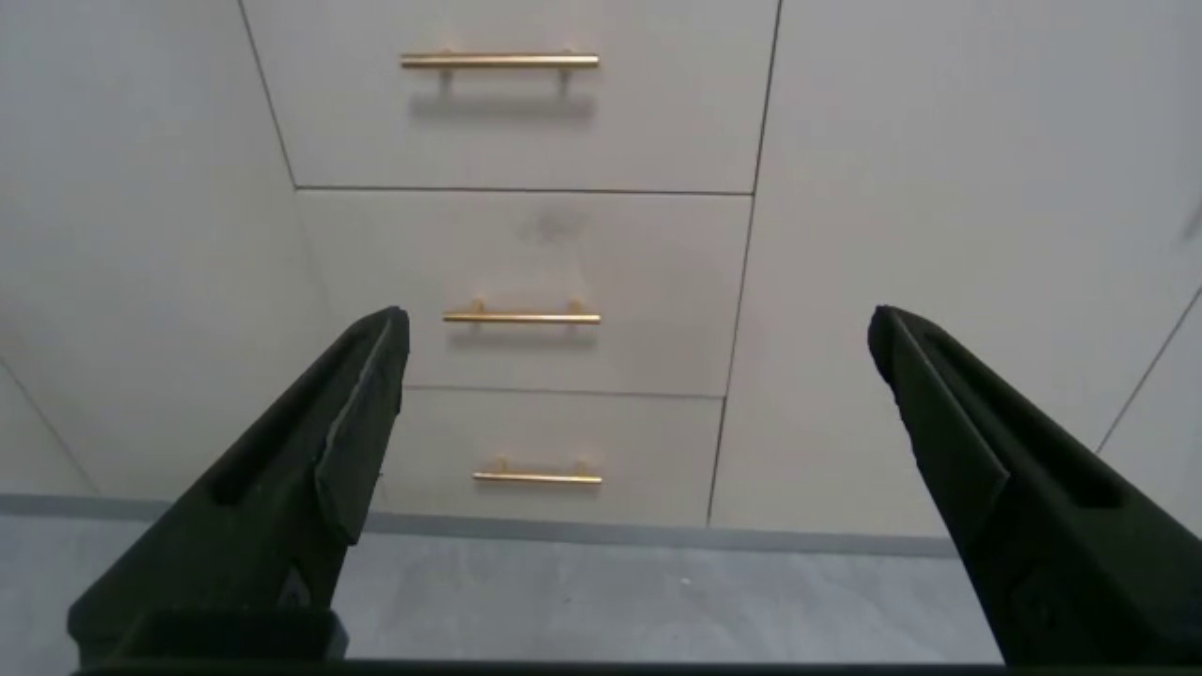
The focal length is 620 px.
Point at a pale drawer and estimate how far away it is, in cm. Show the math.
Location: (645, 122)
Endpoints: (271, 96), (763, 96)
Size in pixels = 763 - 271 = 492 px
Actual size ≈ 36.3 cm
Distance from the camera = focal length × actual size / size in pixels = 620 × 36.3 / 492 = 45.7 cm
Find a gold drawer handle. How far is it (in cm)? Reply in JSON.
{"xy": [498, 476], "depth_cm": 71.9}
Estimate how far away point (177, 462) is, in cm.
74.4
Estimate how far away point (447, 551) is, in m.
0.79
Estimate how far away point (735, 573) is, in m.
0.77
